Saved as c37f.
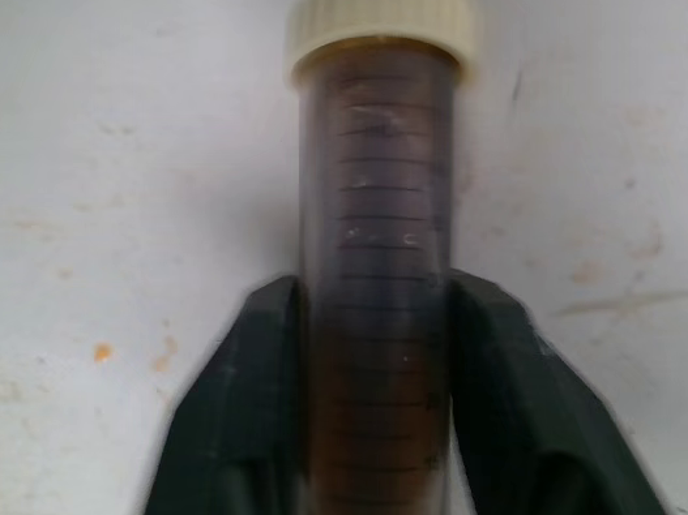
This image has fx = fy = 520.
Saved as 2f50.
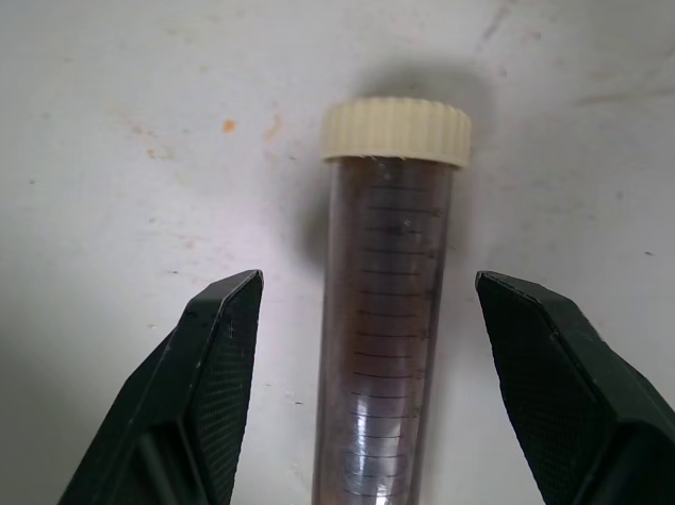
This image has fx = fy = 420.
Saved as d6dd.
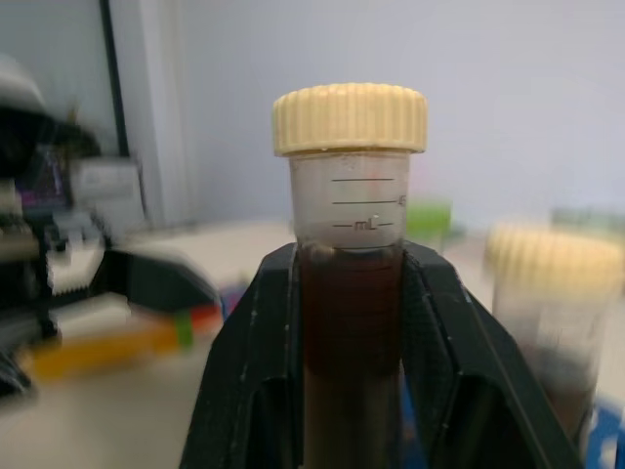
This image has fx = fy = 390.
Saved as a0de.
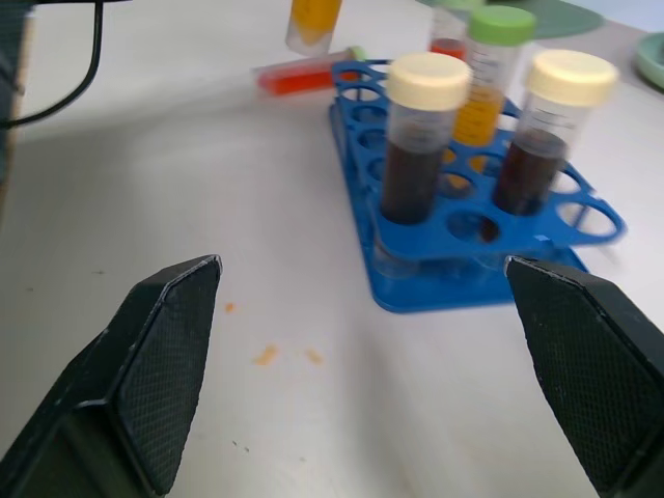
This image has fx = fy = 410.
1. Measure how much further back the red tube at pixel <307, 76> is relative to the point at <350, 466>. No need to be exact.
The red tube at pixel <307, 76> is 0.24 m farther back.
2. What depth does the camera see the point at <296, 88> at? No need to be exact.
Approximately 0.41 m.
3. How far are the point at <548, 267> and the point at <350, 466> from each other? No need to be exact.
It comes to 0.12 m.
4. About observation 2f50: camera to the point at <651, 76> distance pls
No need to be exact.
Close to 0.10 m.
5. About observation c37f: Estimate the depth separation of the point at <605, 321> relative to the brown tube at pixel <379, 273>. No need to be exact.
Around 0.03 m deeper.
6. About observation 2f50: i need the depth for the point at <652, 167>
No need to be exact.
It's about 0.11 m away.
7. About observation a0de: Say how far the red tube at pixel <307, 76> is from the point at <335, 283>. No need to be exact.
Around 0.26 m.
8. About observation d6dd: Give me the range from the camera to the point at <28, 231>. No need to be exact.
Its depth is about 0.15 m.
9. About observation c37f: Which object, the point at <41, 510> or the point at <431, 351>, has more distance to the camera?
The point at <41, 510>, I'd say.
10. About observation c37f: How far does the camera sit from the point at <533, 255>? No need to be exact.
Roughly 0.11 m.
